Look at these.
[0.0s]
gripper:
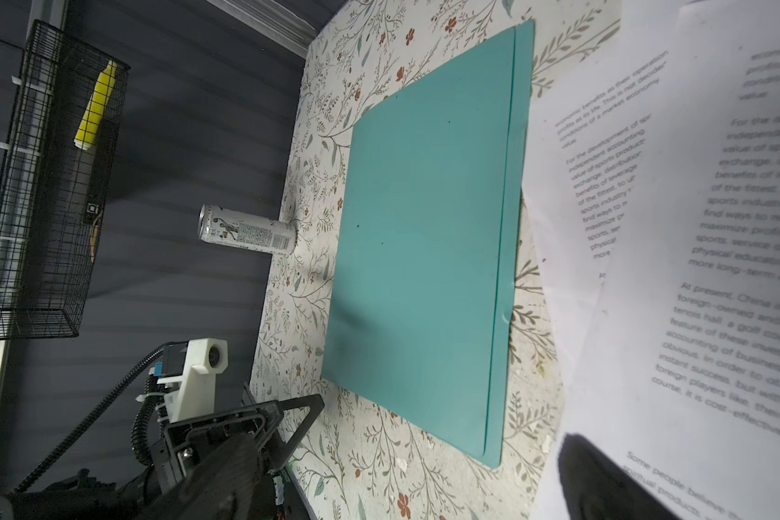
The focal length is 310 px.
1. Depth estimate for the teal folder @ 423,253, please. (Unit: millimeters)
about 296 millimetres
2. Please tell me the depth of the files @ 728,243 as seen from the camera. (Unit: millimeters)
about 138 millimetres
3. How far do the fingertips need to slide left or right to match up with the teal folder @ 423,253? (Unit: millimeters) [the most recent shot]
right: 17 millimetres
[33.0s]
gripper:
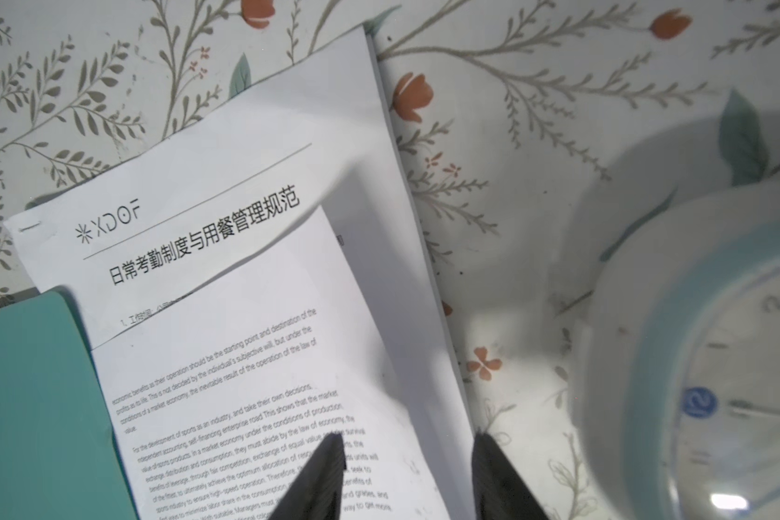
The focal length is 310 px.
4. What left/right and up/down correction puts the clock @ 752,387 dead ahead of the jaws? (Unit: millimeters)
right: 83 millimetres, up: 31 millimetres
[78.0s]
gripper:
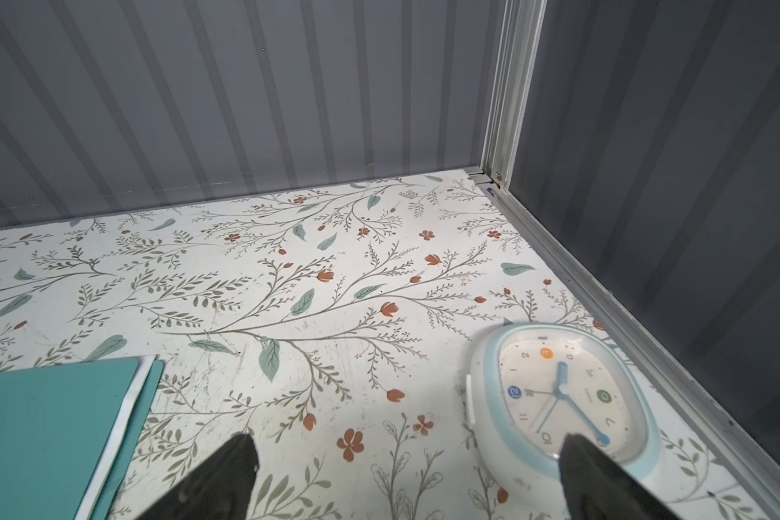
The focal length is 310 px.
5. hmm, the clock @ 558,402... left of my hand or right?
right
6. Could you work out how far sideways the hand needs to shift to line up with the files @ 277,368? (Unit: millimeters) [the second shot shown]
left: 58 millimetres
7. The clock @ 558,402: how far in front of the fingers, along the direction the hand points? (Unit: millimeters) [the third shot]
about 66 millimetres
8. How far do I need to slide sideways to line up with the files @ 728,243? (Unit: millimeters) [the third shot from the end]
right: 143 millimetres
